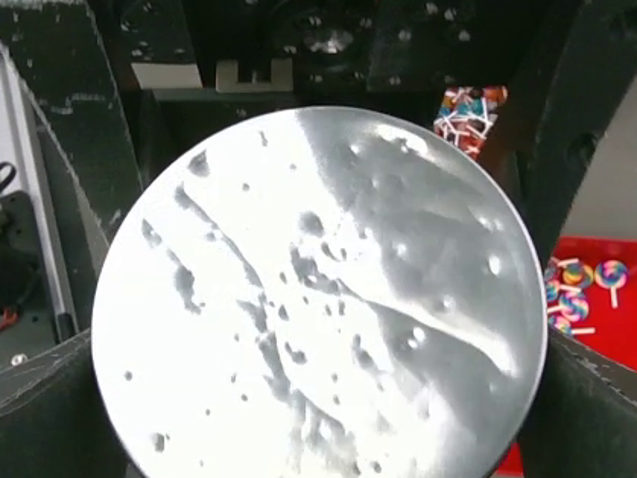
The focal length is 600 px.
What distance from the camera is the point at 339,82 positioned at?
0.569 ft

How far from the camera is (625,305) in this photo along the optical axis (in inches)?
19.29

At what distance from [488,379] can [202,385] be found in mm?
48

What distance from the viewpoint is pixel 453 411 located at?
9.7cm

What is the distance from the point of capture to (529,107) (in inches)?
5.58

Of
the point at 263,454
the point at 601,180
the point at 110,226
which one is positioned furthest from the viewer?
the point at 601,180

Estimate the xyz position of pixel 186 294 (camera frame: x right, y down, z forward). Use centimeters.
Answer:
(-2.3, 1.0, 10.5)

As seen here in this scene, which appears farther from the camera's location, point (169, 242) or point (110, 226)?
point (110, 226)

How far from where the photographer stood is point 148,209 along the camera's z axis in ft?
0.360

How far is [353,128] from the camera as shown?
0.111 m

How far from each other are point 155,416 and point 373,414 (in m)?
0.036

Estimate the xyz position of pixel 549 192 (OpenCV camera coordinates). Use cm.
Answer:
(5.8, -1.2, 14.8)

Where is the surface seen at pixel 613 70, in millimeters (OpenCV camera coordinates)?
(64, -37, 127)

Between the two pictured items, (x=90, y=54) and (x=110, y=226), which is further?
(x=110, y=226)

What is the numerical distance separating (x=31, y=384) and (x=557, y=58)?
4.69 inches

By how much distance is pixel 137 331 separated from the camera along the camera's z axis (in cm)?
10.5

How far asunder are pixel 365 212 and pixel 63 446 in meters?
0.065

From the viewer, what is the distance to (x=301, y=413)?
0.099m

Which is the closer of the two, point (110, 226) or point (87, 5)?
point (87, 5)

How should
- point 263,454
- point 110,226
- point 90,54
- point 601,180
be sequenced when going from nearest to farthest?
point 263,454 < point 90,54 < point 110,226 < point 601,180

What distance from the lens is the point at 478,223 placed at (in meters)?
0.106

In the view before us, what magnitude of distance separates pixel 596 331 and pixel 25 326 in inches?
20.70

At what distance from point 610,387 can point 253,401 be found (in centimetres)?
5.8
